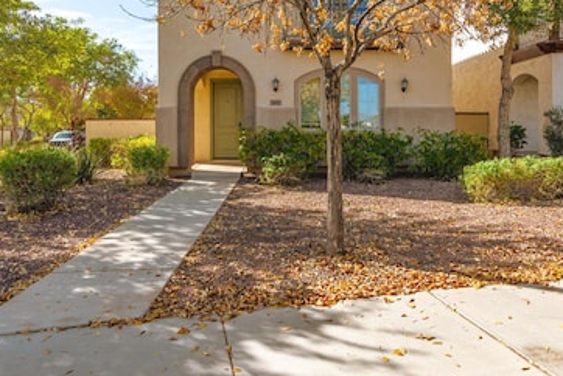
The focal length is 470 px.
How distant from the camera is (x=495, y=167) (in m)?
8.42

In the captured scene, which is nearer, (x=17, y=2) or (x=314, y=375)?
(x=314, y=375)

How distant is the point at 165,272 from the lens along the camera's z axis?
16.7 feet

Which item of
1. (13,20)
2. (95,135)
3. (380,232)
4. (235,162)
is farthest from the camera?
(95,135)

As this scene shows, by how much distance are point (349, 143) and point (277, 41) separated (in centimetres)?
436

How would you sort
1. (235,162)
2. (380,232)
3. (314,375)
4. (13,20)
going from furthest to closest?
1. (235,162)
2. (13,20)
3. (380,232)
4. (314,375)

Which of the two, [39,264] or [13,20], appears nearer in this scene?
[39,264]

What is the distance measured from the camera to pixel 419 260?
5.27m

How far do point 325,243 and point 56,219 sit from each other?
4.46 metres

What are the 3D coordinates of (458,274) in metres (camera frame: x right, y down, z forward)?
(1.77, 0.85, 4.78)

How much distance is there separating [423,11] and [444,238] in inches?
115

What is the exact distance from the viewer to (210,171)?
1264 centimetres

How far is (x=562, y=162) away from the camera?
8.28 meters

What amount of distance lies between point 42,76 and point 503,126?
1303cm

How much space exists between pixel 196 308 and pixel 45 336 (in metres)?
1.12

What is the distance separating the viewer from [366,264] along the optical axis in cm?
513

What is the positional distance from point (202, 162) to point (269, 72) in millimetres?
3840

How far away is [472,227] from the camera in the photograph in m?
6.71

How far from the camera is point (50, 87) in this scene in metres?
19.5

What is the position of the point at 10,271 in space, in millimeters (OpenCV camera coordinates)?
(-2895, 862, 5335)

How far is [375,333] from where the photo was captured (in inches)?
140

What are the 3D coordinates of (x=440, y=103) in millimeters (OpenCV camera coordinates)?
(4273, -2283, 12285)
